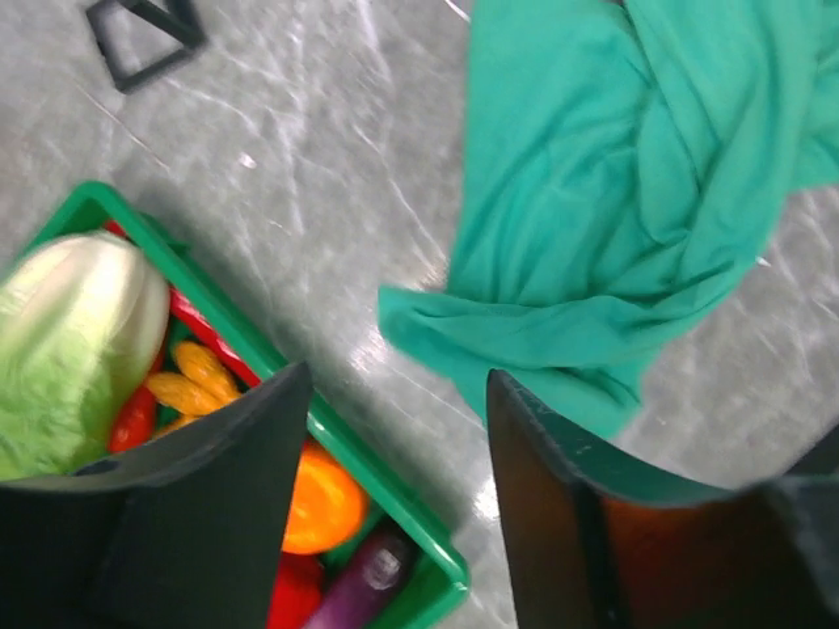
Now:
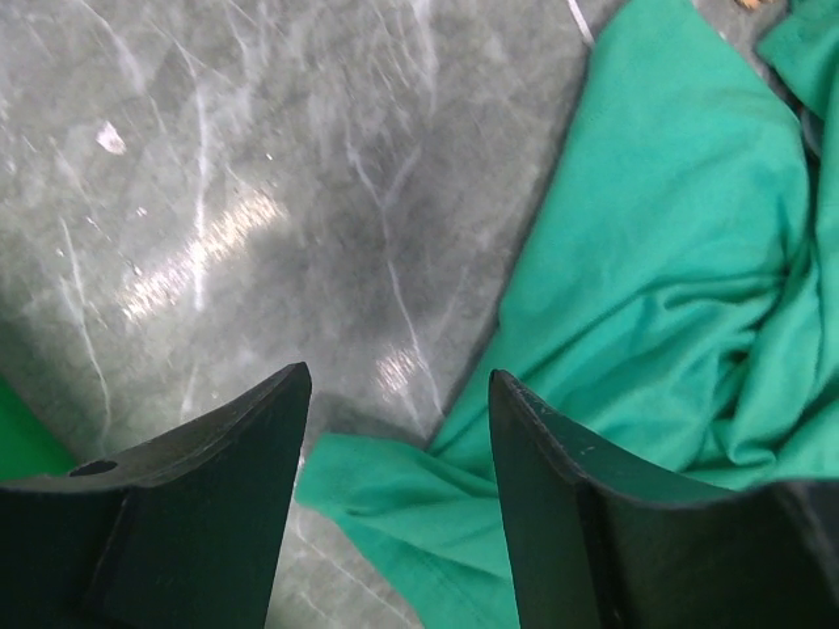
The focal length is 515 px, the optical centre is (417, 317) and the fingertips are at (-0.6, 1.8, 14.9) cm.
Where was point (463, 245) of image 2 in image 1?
[432, 159]
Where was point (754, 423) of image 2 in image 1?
[661, 208]
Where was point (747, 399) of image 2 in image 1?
[644, 190]
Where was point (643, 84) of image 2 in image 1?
[501, 29]
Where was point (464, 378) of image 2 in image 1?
[455, 237]
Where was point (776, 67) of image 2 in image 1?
out of view
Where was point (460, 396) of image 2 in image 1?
[452, 246]
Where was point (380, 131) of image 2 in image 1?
[370, 114]
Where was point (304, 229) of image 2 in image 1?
[344, 177]
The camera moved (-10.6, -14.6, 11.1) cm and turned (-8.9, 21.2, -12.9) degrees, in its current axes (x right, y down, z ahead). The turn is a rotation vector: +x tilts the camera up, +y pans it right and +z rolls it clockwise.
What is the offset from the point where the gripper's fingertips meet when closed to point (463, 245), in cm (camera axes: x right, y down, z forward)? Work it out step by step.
Match in image 1: (432, 159)
Lens distortion: small
Corrected for the turn = (432, 159) rotated by (8.9, -21.2, 12.9) degrees = (280, 41)
Disparity in y = 41 - 245 = -204 px
Pixels from centre = 41 - 317 = -276 px
Depth = (focal length * move down - pixels from centre * move ahead) / disparity = (515 * (-14.6) - (-276) * 11.1) / (-204) = (-7519 - (-3063.6)) / (-204) = -4455.4 / (-204) = 21.8 cm
Right of the camera = (x - centre x) * depth / focal length = (463 - 417) * 21.8 / 515 = 1.9 cm
Down from the camera = (y - centre y) * depth / focal length = (245 - 317) * 21.8 / 515 = -3.0 cm
Offset = (right, down, depth) - fingertips = (1.9, -3.0, 21.8) - (-0.6, 1.8, 14.9) = (2.5, -4.8, 6.9) cm
Between the fingers? no
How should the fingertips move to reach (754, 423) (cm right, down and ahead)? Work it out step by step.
Match in image 1: (661, 208)
Lens distortion: small
Corrected for the turn = (661, 208) rotated by (8.9, -21.2, 12.9) degrees = (485, 171)
Disparity in x = 485 - 754 = -269 px
Pixels from centre = 485 - 417 = 68 px
Depth = (focal length * move right - pixels from centre * move ahead) / disparity = (515 * (-10.6) - 68 * 11.1) / (-269) = (-5459 - 754.8) / (-269) = -6213.8 / (-269) = 23.1 cm
Right of the camera: about 15.3 cm
Down from the camera: about 4.8 cm
Offset = (right, down, depth) - fingertips = (15.3, 4.8, 23.1) - (-0.6, 1.8, 14.9) = (15.9, 3.0, 8.2) cm
Between the fingers? no
